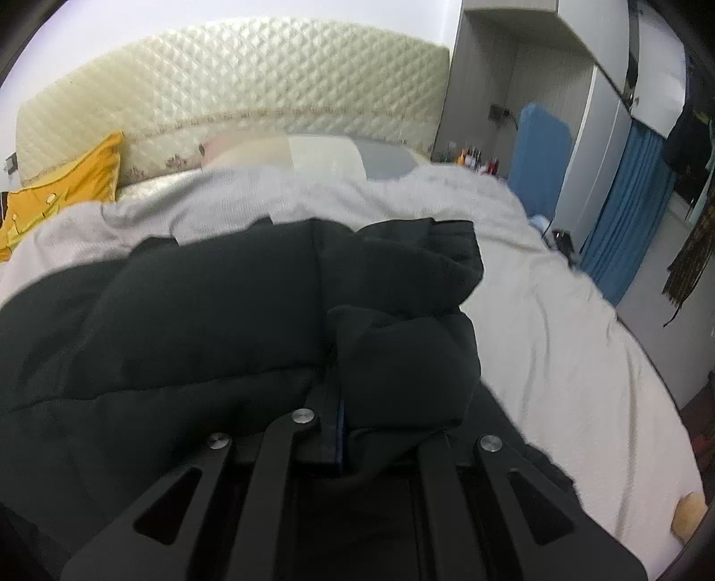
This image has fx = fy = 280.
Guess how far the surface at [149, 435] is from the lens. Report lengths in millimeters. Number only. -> 69
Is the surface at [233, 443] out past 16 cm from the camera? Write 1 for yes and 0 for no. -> 0
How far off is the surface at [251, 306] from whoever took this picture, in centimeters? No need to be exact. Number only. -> 11
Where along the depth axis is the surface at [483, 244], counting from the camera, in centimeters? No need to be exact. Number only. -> 47
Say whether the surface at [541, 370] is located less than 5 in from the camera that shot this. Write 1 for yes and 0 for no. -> 0
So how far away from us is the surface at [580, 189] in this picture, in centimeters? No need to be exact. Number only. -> 86
